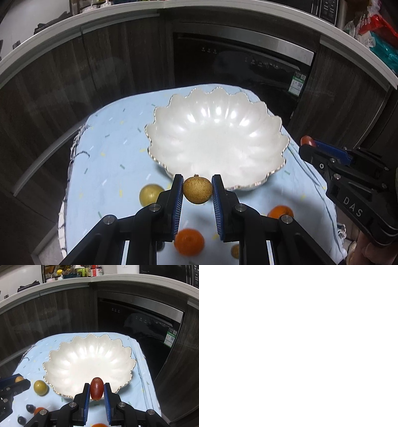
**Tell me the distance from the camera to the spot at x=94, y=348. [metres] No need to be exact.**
0.40 meters.

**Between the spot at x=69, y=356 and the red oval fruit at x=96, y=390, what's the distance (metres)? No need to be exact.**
0.30 meters.

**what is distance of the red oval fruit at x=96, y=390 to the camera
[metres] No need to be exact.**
0.10 meters.

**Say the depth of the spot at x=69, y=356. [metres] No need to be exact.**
0.37 meters.

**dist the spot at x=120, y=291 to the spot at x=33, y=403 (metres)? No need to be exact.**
0.66 meters.

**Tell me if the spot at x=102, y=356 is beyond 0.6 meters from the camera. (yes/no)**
No.

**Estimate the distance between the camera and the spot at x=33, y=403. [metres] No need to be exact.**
0.22 meters.

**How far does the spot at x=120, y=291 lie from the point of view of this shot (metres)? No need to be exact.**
0.50 meters.

